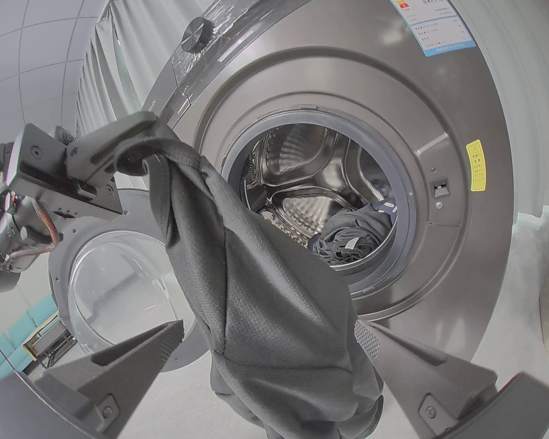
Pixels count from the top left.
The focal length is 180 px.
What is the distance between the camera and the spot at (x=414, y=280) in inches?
approximately 8.9 inches
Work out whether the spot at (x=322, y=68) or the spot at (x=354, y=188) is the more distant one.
the spot at (x=354, y=188)
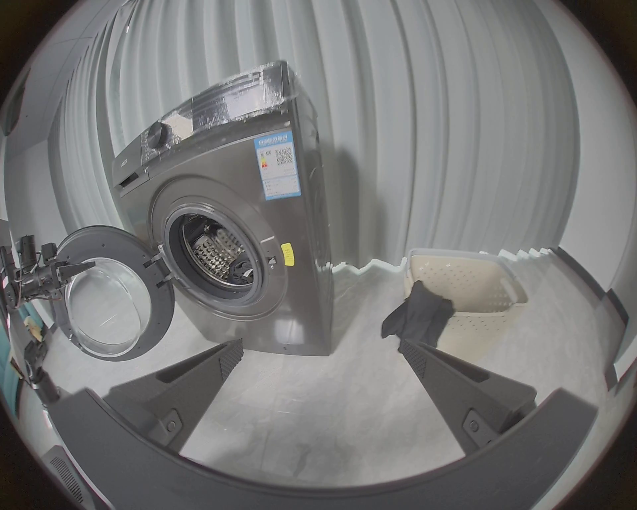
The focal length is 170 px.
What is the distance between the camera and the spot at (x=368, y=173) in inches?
approximately 30.7 inches
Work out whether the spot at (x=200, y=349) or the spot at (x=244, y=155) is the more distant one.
the spot at (x=200, y=349)
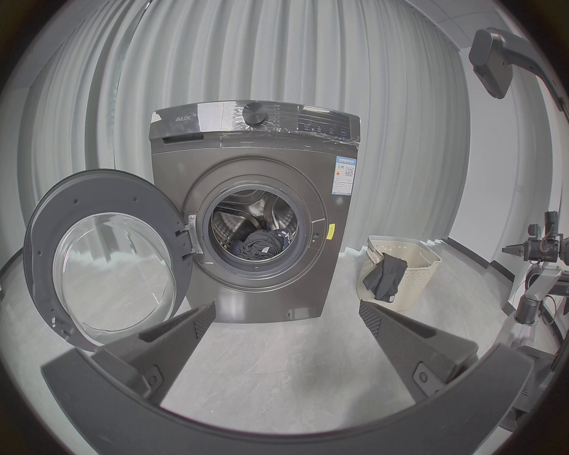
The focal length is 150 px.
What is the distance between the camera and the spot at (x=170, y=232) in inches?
approximately 13.4 inches
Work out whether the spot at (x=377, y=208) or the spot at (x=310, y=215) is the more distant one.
the spot at (x=377, y=208)
